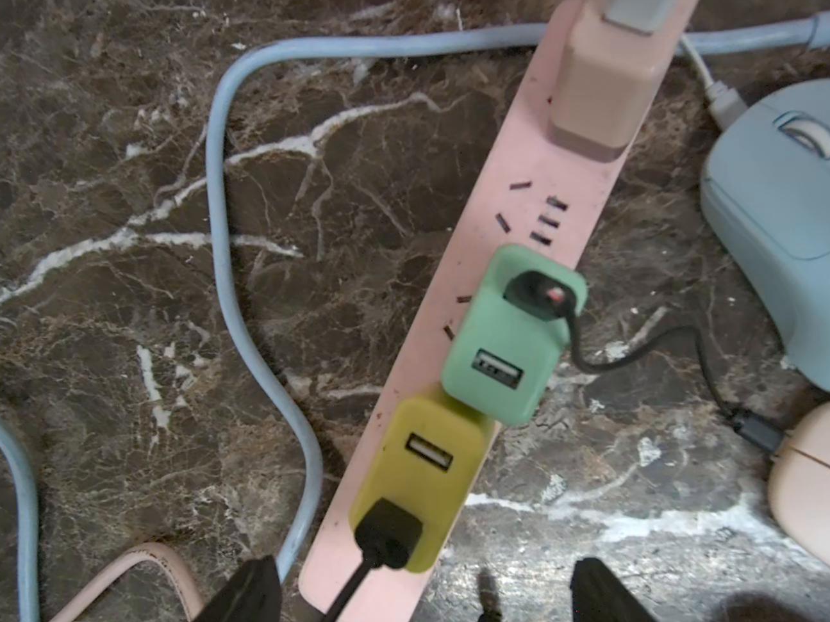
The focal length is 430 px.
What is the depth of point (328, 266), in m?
0.193
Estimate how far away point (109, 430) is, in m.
0.209
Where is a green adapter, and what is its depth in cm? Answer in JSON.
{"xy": [509, 342], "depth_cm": 10.7}
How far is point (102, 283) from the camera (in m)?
0.211
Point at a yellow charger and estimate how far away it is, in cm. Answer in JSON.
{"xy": [436, 438], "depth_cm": 10.9}
